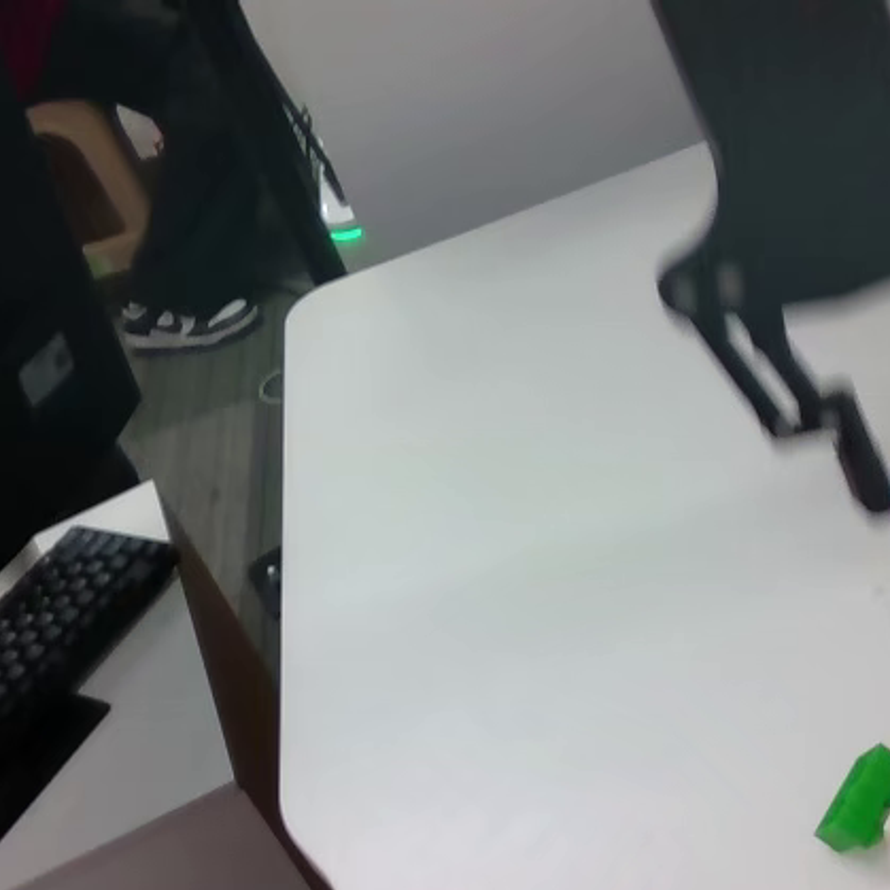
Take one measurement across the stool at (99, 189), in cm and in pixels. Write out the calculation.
True size ~ 31.7 cm
Edges: (65, 103), (130, 265)
Size in the image = sqrt((130 - 65)**2 + (265 - 103)**2) = 175 px
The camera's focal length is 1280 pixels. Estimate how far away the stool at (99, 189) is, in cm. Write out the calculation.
Distance from the camera = focal length * true size / size in the image = 1280 * 31.7 / 175 = 231.9 cm
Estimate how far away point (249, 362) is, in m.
2.202
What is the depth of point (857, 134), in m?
0.350
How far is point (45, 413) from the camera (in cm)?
85.6
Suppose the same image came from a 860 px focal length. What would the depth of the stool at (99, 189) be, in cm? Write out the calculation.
Distance from the camera = focal length * true size / size in the image = 860 * 31.7 / 175 = 155.8 cm
